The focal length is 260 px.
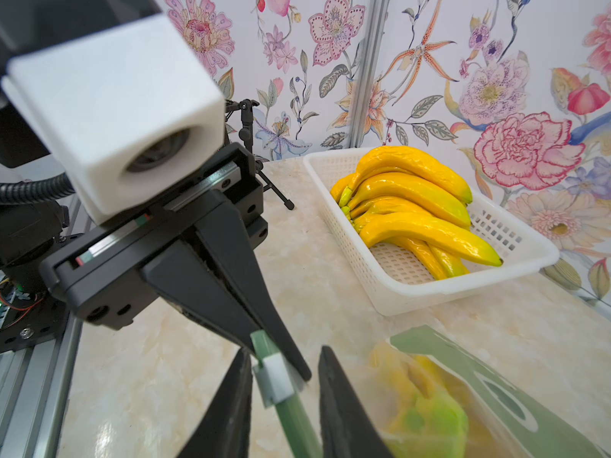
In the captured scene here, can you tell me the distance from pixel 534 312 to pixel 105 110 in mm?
548

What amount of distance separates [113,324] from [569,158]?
618 mm

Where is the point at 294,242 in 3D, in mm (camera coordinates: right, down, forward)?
(-22, 22, 489)

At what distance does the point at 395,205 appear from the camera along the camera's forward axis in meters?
0.449

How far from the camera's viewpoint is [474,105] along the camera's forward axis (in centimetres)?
53.5

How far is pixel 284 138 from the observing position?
0.765m

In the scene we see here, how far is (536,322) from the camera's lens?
0.401 meters

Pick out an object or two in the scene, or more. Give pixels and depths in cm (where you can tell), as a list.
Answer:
- white slider [275, 381]
- basket [427, 293]: 28.9 cm

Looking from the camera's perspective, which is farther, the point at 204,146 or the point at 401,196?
the point at 401,196

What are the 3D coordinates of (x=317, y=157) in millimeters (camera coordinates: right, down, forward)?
(22, -138, 523)

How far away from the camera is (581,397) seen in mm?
329

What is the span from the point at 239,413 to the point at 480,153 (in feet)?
2.089

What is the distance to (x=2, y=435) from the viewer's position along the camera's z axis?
0.251 meters

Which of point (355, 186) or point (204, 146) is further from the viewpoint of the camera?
point (355, 186)

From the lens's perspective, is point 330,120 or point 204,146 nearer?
point 204,146

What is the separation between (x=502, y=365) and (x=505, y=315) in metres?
0.085

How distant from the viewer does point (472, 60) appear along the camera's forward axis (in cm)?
51.7

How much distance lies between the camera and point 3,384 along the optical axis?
0.277 m
